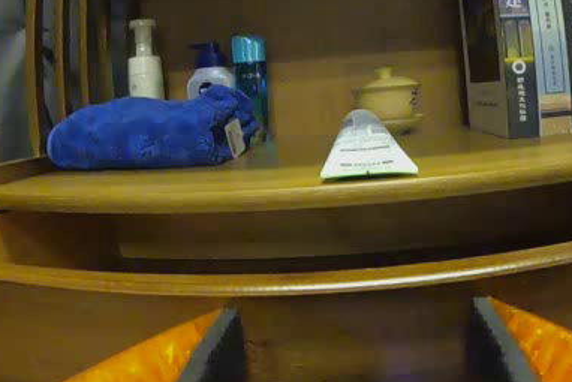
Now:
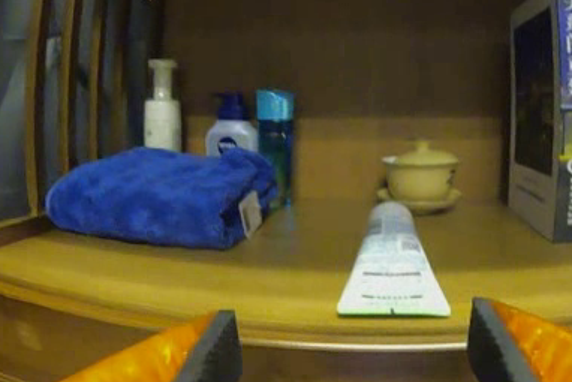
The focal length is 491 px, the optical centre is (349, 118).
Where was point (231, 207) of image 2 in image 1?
[218, 126]
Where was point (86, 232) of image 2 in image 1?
[85, 167]
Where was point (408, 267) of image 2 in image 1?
[378, 143]
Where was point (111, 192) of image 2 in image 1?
[108, 125]
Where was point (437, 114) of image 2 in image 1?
[397, 49]
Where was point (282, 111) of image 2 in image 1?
[255, 54]
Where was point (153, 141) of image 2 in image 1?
[138, 92]
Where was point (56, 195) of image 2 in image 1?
[57, 135]
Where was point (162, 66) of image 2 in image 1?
[142, 25]
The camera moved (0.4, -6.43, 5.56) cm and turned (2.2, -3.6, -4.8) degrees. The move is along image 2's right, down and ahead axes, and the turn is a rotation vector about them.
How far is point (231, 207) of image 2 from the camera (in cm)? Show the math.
Same point in image 1: (218, 126)
Lens distortion: too large to triangulate
Depth by eye ≈ 38.2 cm
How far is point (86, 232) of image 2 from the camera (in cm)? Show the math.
Same point in image 1: (85, 167)
Lens distortion: too large to triangulate
Depth by eye ≈ 36.1 cm
